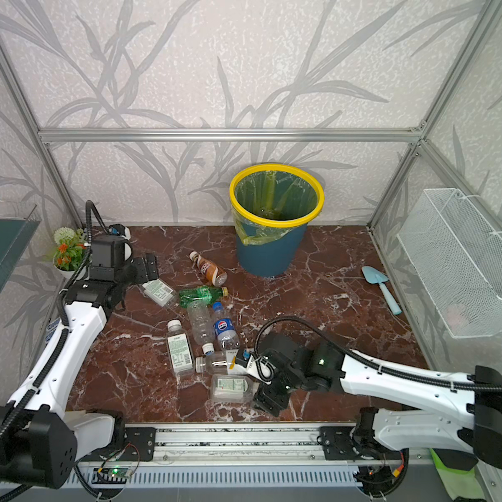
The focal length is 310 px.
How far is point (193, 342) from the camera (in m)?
0.896
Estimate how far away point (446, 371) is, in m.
0.465
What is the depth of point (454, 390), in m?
0.443
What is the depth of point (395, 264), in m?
1.161
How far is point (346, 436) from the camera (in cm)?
75.9
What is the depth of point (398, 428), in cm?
58.7
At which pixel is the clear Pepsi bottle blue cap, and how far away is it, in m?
(224, 326), 0.895 m
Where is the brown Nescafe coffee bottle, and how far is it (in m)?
(209, 273), 1.028 m
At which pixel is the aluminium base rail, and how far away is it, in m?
(335, 439), 0.754 m
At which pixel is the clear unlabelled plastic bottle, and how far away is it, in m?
(200, 313), 0.928 m
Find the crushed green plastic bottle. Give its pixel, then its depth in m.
(200, 293), 0.996 m
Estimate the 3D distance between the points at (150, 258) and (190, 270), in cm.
36.6
